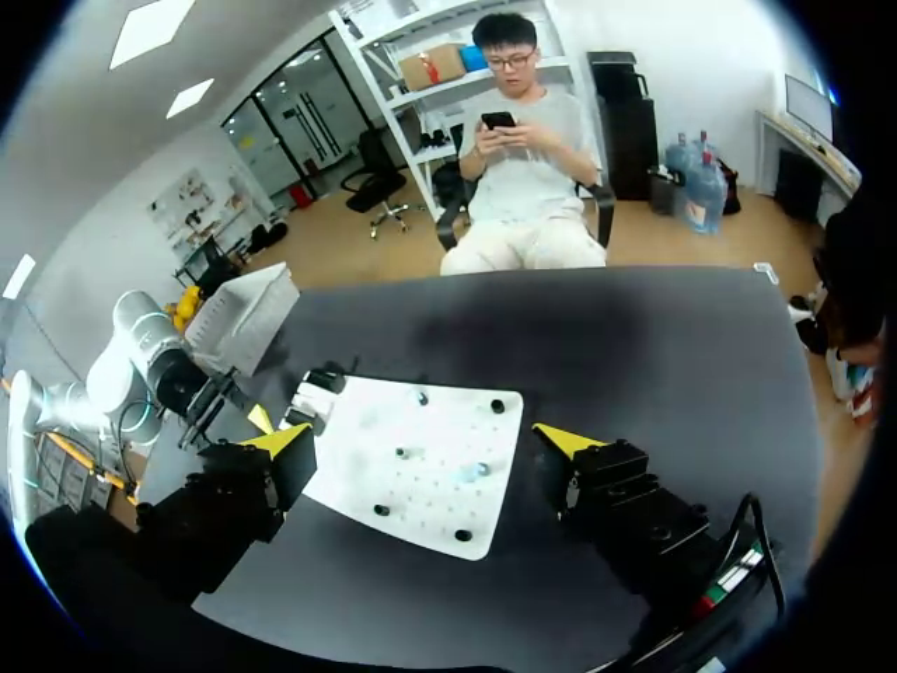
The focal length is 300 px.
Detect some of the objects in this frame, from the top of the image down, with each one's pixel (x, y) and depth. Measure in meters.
- white metal shelf: [423, 156], 1.653 m
- black office chair: [384, 178], 2.135 m
- black office chair: [604, 196], 0.749 m
- black office chair: [220, 269], 2.626 m
- white plastic basket: [213, 334], 0.642 m
- white board: [425, 466], 0.253 m

